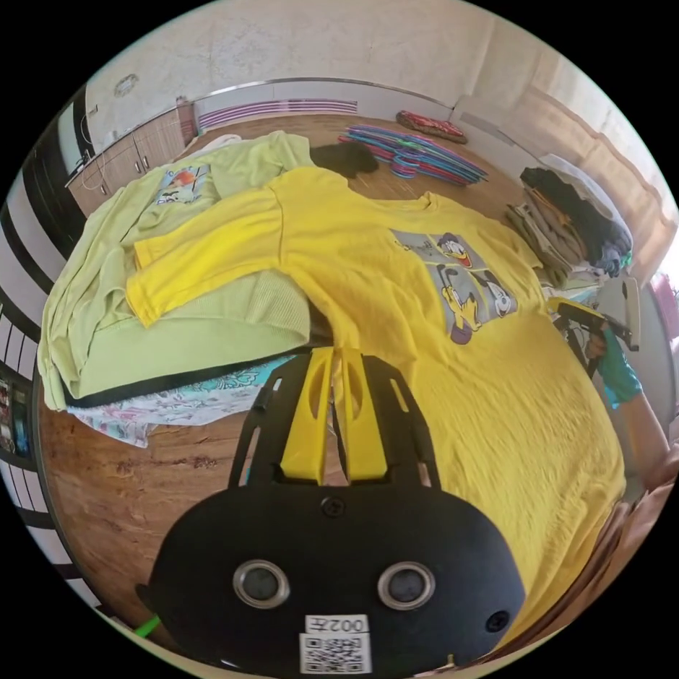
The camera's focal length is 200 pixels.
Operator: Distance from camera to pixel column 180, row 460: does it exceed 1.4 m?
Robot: No.
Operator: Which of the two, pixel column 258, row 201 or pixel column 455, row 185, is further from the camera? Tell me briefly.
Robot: It's pixel column 455, row 185.
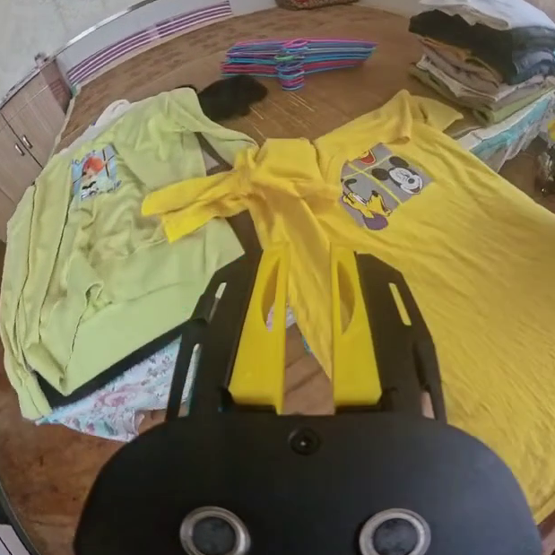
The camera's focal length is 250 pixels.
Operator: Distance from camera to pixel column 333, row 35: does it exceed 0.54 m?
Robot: Yes.
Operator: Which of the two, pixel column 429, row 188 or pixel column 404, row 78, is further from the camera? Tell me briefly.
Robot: It's pixel column 404, row 78.
